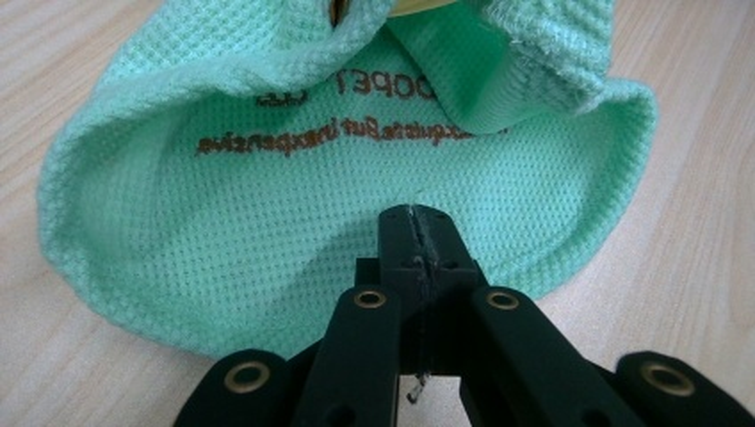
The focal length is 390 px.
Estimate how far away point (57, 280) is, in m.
0.09
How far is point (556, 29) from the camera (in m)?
0.08
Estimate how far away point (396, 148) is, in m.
0.10
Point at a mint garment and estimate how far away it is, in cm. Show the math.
Location: (266, 125)
Edges: (41, 177), (638, 177)
Size in pixels = 638 - 41 = 597 px
Actual size ≈ 14.8 cm
Distance from the camera = focal length · actual size / size in pixels = 390 · 14.8 / 597 = 9.7 cm
